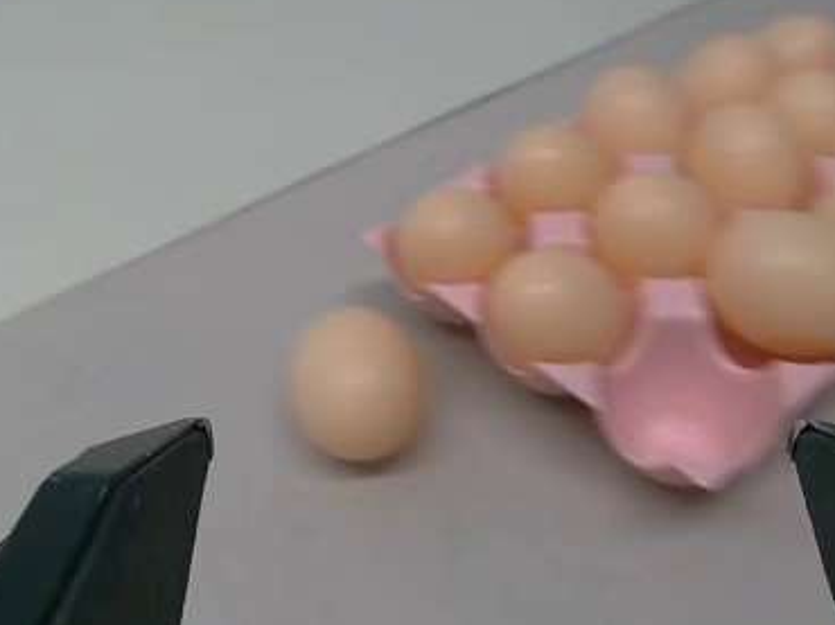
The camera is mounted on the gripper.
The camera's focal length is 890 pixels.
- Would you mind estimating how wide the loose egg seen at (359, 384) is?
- About 3.8cm
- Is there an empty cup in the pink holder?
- Yes, at its near corner.
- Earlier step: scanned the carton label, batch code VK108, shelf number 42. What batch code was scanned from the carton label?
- The batch code was VK108.
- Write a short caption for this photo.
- Eggs and a pink carton
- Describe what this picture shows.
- A pink carton holding rows of light brown eggs sits on a grey surface with one cup empty, and a single egg lies beside it between the dark fingers of a gripper.
